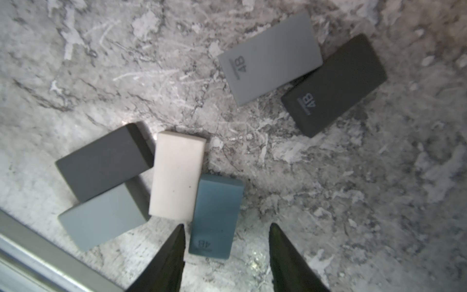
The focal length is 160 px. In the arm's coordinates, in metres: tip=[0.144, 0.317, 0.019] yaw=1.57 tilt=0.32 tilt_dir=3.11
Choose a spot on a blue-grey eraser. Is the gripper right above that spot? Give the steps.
Blue-grey eraser: pixel (219, 196)
Where the gripper would land: (229, 235)
Error right in the picture ≈ -0.006 m
Error up in the picture ≈ 0.023 m
Picture right, in the arm's axes = (cos(yaw), sin(yaw)) = (cos(1.57), sin(1.57)) = (0.001, 1.000)
Picture up, in the arm's axes = (-sin(yaw), cos(yaw)) = (-1.000, 0.001)
Move = error right × picture right + error up × picture up = -0.006 × (0.001, 1.000) + 0.023 × (-1.000, 0.001) = (-0.023, -0.006) m
New position = tip + move = (0.144, 0.317) + (-0.023, -0.006) = (0.121, 0.311) m
Distance to move = √((-0.023)² + (-0.006)²) = 0.024 m
Lined up (within 0.02 m)? 0.024 ≥ 0.02, so no
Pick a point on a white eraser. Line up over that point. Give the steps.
White eraser: pixel (179, 148)
Where the gripper would land: (229, 235)
Error right in the picture ≈ -0.027 m
Error up in the picture ≈ 0.048 m
Picture right, in the arm's axes = (cos(yaw), sin(yaw)) = (cos(1.57), sin(1.57)) = (0.001, 1.000)
Picture up, in the arm's axes = (-sin(yaw), cos(yaw)) = (-1.000, 0.001)
Move = error right × picture right + error up × picture up = -0.027 × (0.001, 1.000) + 0.048 × (-1.000, 0.001) = (-0.048, -0.027) m
New position = tip + move = (0.144, 0.317) + (-0.048, -0.027) = (0.096, 0.290) m
Distance to move = √((-0.048)² + (-0.027)²) = 0.055 m
Lined up to begin with (within 0.02 m)? 0.055 ≥ 0.02, so no
